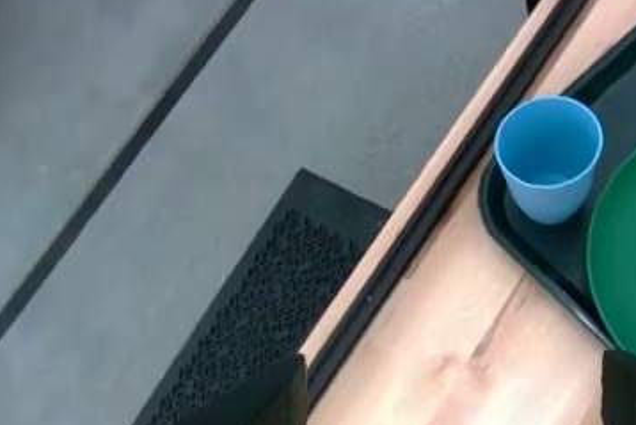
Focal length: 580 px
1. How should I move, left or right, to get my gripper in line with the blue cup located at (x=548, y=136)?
right
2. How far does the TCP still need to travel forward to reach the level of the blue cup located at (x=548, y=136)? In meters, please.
0.390
